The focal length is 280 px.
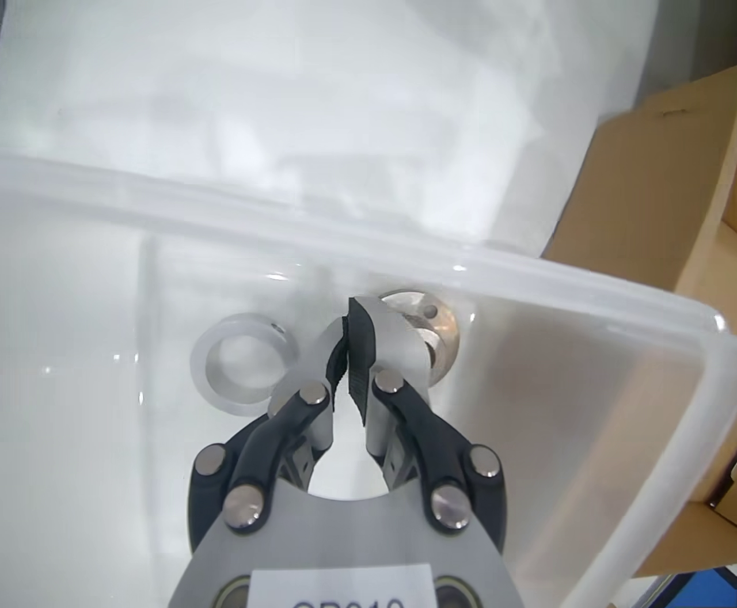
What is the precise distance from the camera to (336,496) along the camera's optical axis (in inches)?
7.16

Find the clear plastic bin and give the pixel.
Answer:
(517,267)

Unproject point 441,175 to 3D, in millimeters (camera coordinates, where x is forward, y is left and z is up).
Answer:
(136, -41, 64)

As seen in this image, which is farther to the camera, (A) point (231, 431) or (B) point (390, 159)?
(A) point (231, 431)

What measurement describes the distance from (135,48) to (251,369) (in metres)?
0.17

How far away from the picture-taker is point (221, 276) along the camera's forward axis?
0.462 ft

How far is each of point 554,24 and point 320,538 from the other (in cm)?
22.7

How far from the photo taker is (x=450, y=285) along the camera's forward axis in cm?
14.9

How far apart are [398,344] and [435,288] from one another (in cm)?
6.4

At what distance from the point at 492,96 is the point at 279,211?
0.395 feet

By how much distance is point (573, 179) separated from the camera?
0.462 ft

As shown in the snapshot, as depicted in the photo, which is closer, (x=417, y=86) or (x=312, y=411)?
(x=312, y=411)

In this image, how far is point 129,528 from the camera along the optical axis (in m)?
0.17

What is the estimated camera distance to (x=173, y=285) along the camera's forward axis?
0.14 metres

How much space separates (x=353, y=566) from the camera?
49 millimetres

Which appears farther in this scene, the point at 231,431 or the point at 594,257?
the point at 231,431

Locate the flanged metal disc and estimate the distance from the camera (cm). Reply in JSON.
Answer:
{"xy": [442, 337], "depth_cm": 15.0}

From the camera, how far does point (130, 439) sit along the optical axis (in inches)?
6.26

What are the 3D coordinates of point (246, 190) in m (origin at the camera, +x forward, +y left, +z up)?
(0.131, 0.055, 0.054)
